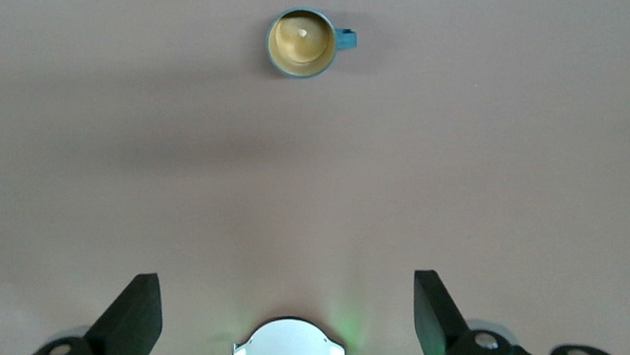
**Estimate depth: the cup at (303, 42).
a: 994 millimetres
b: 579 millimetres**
b

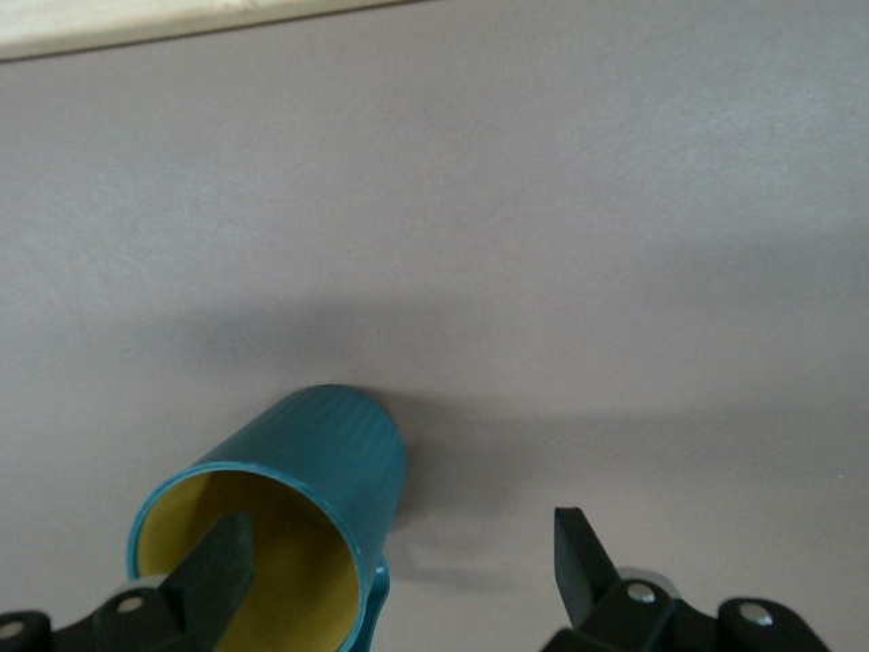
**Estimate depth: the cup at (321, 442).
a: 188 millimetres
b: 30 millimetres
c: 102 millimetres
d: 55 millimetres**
a

